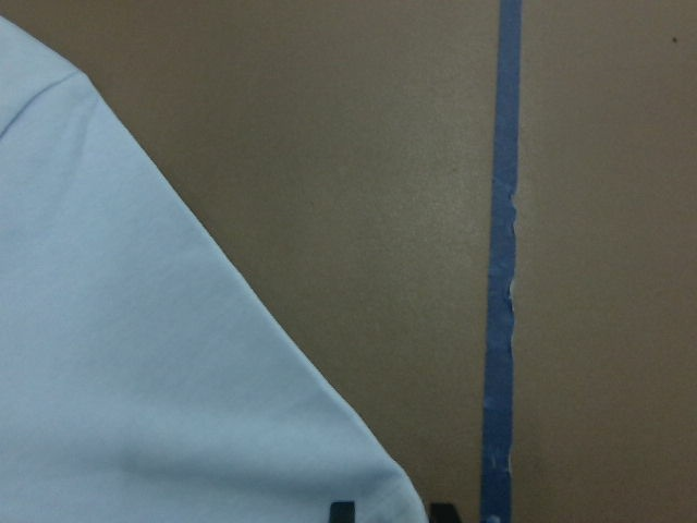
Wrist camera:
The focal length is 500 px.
Along the camera's viewing axis, the spot at 325,247 is 0.195 m out.
Compared with the spot at 570,365, the spot at 500,100 is farther from the lens by 0.039 m.
The spot at 162,365 has a depth from the camera of 0.179 m.
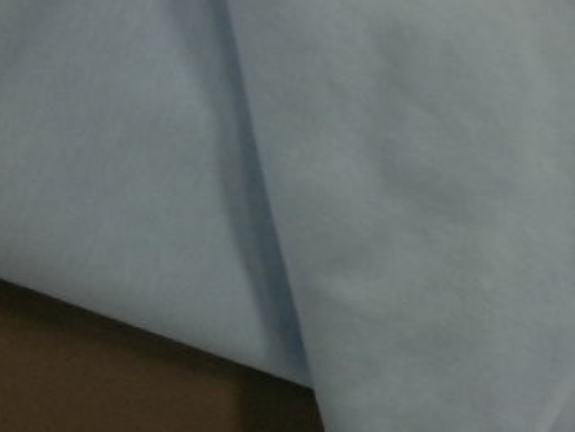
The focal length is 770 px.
Along the camera's viewing axis, the spot at 263,75 is 0.150 m out.
The spot at 65,54 has a depth from the camera of 0.145 m.
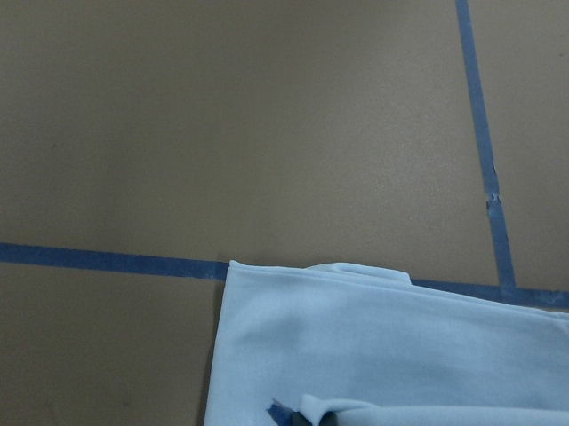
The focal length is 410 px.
Along the camera's viewing axis, the spot at 13,20 is 0.270 m out.
The spot at 72,34 has a depth from the camera of 0.270 m.
